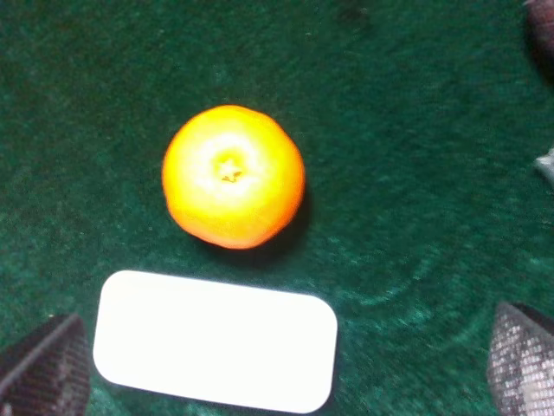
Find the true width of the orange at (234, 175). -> Side to side, the width of the orange at (234, 175) is about 76 millimeters.
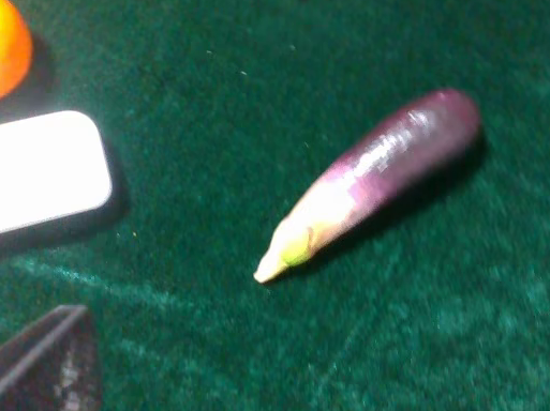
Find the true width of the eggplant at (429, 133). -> Side to side, the width of the eggplant at (429, 133) is about 40 millimeters.
